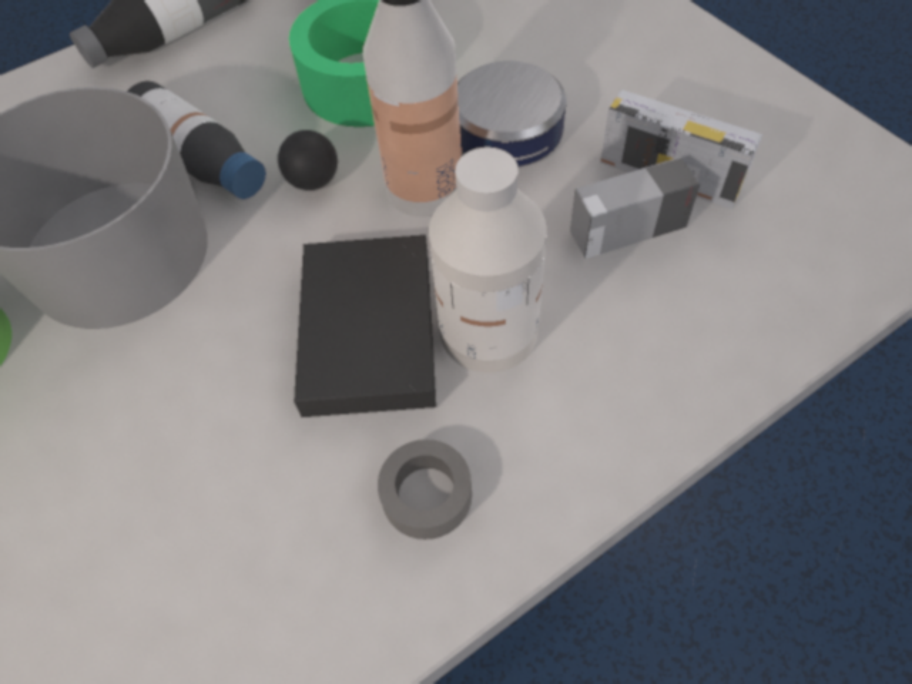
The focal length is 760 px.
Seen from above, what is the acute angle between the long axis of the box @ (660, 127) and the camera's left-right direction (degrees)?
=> 30
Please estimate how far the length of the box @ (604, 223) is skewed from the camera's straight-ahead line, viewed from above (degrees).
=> 75
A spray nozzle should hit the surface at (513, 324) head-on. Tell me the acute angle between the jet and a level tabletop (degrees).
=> 0
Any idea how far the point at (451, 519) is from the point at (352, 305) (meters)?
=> 0.150
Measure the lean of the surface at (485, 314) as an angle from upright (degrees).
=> 0
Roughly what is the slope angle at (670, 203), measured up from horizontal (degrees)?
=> 90
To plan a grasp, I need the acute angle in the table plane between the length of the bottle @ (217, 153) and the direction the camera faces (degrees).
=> 45
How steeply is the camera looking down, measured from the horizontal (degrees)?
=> 58
